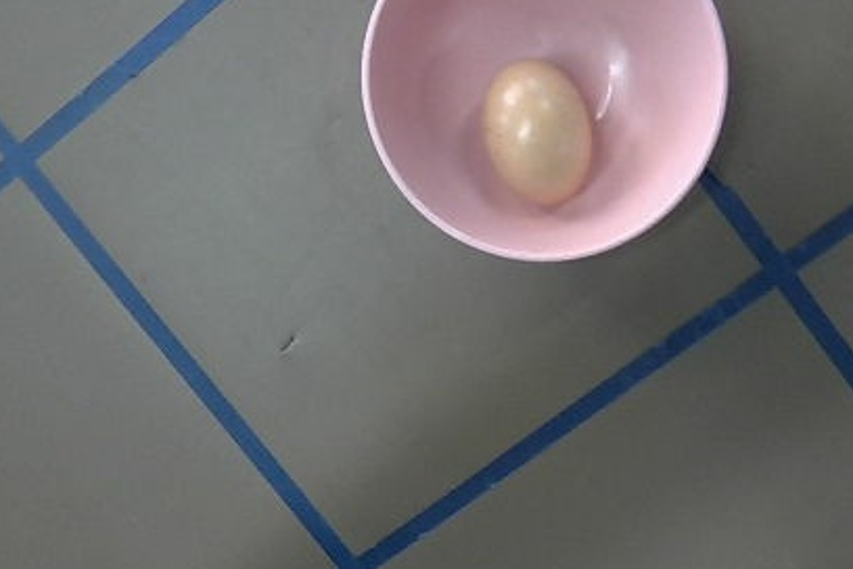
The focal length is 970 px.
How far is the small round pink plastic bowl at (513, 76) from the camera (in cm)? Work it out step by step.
Real size ≈ 13.4 cm
Endpoints: (362, 76), (726, 76)
Size in pixels = 726 - 362 = 364 px
Distance from the camera = focal length * real size / size in pixels = 970 * 13.4 / 364 = 35.7 cm
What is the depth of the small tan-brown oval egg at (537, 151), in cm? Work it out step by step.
Real size ≈ 5.6 cm
Endpoints: (537, 61), (537, 203)
Size in pixels = 203 - 61 = 142 px
Distance from the camera = focal length * real size / size in pixels = 970 * 5.6 / 142 = 38.3 cm
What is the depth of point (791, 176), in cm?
41.0
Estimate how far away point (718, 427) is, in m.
0.428
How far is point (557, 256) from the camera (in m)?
0.367
